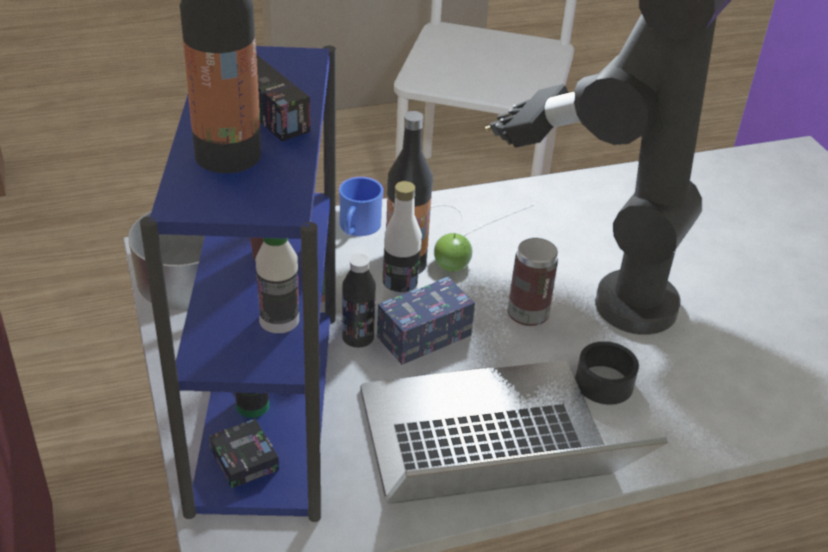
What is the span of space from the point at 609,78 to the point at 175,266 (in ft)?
2.404

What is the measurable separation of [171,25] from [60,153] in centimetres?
90.6

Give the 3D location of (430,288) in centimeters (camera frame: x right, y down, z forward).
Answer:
(2.7, 2.0, 170.9)

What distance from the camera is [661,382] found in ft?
5.482

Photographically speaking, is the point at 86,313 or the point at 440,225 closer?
the point at 440,225

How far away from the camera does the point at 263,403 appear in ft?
5.058

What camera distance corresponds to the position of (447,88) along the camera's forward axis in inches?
109.99

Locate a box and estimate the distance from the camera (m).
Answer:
(243, 453), 1.460 m

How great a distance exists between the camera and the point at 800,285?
73.85 inches

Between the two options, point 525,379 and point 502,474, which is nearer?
point 502,474

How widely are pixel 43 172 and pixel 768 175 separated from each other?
212.9 centimetres

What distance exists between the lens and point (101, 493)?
2293 millimetres

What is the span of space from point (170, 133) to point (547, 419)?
218.1cm

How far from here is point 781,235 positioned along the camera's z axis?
6.516ft

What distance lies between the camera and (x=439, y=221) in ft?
6.464

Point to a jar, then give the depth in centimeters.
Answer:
(533,281), 168.9 centimeters

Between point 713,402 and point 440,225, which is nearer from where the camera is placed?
point 713,402

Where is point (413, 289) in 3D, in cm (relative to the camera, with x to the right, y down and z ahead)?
(-0.1, 2.2, 175.6)

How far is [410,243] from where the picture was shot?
168.7 cm
